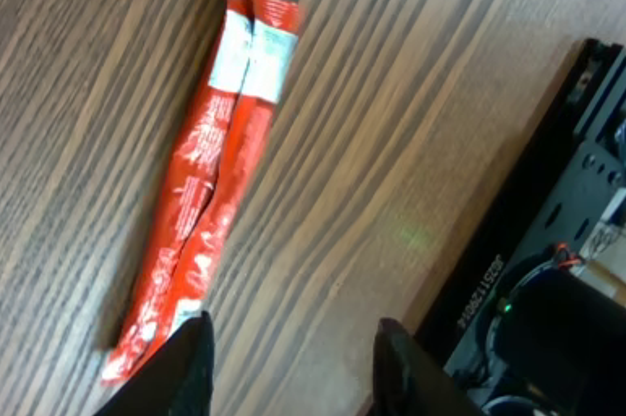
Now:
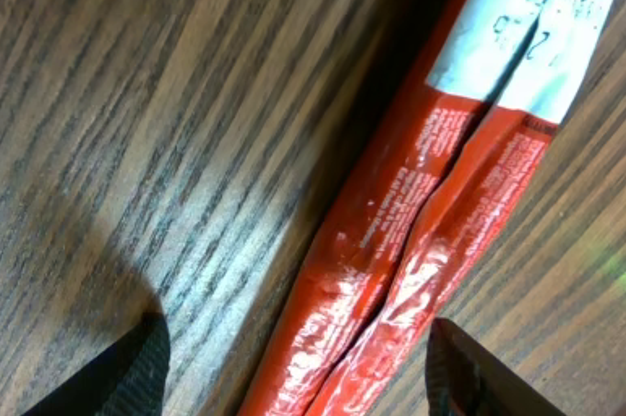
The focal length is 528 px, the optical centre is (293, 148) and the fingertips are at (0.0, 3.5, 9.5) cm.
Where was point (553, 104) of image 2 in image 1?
[268, 91]
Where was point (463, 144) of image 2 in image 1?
[232, 114]
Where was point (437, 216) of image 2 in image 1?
[226, 149]
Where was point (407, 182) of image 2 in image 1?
[207, 131]
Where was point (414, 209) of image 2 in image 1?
[214, 145]
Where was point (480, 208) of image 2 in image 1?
[246, 144]
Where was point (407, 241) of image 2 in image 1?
[214, 163]
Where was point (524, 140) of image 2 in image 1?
[259, 110]
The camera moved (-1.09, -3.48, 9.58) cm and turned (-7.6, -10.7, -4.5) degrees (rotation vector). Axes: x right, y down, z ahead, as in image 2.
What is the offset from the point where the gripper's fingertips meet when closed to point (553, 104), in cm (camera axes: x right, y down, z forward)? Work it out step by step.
In image 1: (268, 91)
Lens distortion: small
Corrected for the turn = (268, 91) rotated by (7.6, 10.7, 4.5) degrees = (375, 20)
Shift in x = 375 − 553 = -178 px
Pixels from centre = 375 − 293 = 82 px
Depth = (focal length × move right − pixels from centre × move ahead) ÷ shift = (528 × (-1.09) − 82 × 9.58) ÷ (-178) = (-575.52 − 785.56) ÷ (-178) = -1361.08 ÷ (-178) = 7.6 cm
Right of the camera = (x − centre x) × depth ÷ focal length = (553 − 293) × 7.6 ÷ 528 = 3.7 cm
Down from the camera = (y − centre y) × depth ÷ focal length = (104 − 148) × 7.6 ÷ 528 = -0.6 cm
From the fingertips = (right, down, depth) − fingertips = (3.7, -0.6, 7.6) − (0.0, 3.5, 9.5) = (3.7, -4.1, -1.9) cm
If I closed now, would that point be between the fingertips? no
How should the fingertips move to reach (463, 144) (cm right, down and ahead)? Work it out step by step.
In image 1: (232, 114)
Lens distortion: small
Corrected for the turn = (232, 114) rotated by (7.6, 10.7, 4.5) degrees = (336, 42)
Shift in x = 336 − 463 = -127 px
Pixels from centre = 336 − 293 = 43 px
Depth = (focal length × move right − pixels from centre × move ahead) ÷ shift = (528 × (-1.09) − 43 × 9.58) ÷ (-127) = (-575.52 − 411.94) ÷ (-127) = -987.46 ÷ (-127) = 7.8 cm
Right of the camera = (x − centre x) × depth ÷ focal length = (463 − 293) × 7.8 ÷ 528 = 2.5 cm
Down from the camera = (y − centre y) × depth ÷ focal length = (144 − 148) × 7.8 ÷ 528 = -0.1 cm
From the fingertips = (right, down, depth) − fingertips = (2.5, -0.1, 7.8) − (0.0, 3.5, 9.5) = (2.5, -3.6, -1.7) cm
If I closed now, would that point be between the fingertips? no
